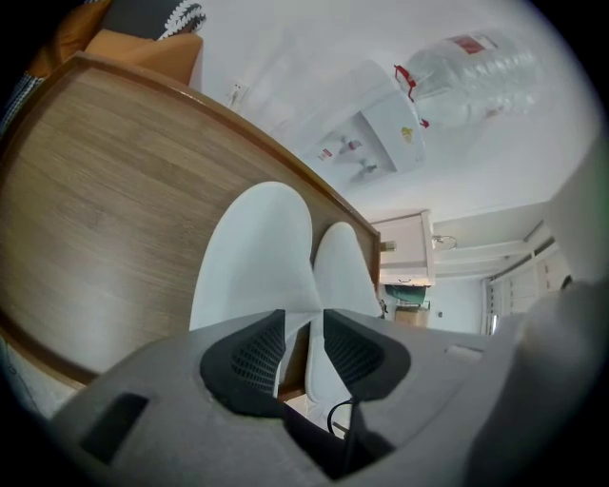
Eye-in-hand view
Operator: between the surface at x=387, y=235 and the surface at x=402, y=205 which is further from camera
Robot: the surface at x=387, y=235
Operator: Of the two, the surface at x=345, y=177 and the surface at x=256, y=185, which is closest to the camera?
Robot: the surface at x=256, y=185
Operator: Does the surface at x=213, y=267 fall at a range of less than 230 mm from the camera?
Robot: yes
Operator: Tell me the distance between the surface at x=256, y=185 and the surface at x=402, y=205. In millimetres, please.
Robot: 1122 mm
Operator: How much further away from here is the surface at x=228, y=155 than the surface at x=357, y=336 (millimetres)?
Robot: 57 mm
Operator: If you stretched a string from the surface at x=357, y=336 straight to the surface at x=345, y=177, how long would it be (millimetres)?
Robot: 532 mm
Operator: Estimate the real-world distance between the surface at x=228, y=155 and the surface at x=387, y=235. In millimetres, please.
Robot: 1253 mm
